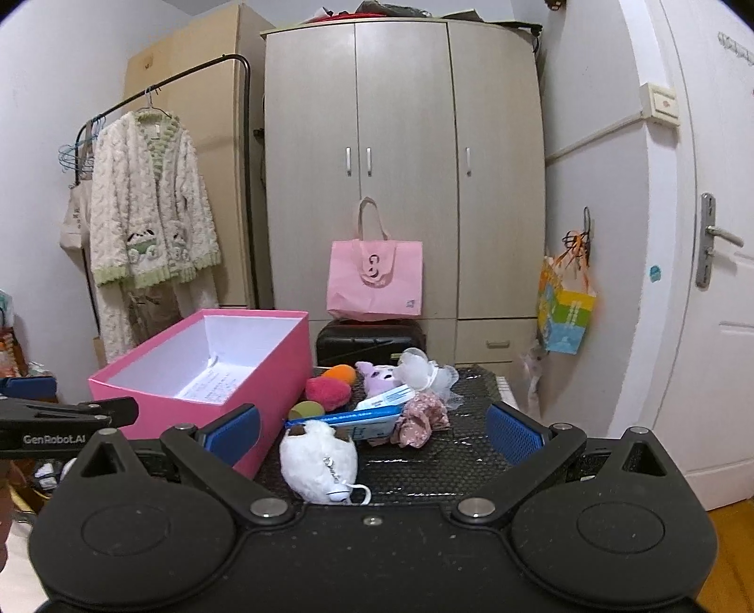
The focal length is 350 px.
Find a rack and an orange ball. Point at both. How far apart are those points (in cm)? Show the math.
Rack: pixel (241, 60), depth ≈ 82.0 cm
Orange ball: pixel (344, 373), depth ≈ 51.9 cm
Offset across the image ≈ 99.3 cm
Depth offset = 82.0 - 51.9 = 30.1 cm
Straight-line distance = √(offset across the image² + depth offset²) = √(99.3² + 30.1²) = 103.8 cm
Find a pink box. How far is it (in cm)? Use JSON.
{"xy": [218, 360], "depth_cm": 60.0}
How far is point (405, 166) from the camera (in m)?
1.140
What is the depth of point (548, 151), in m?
1.128
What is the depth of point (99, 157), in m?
0.779
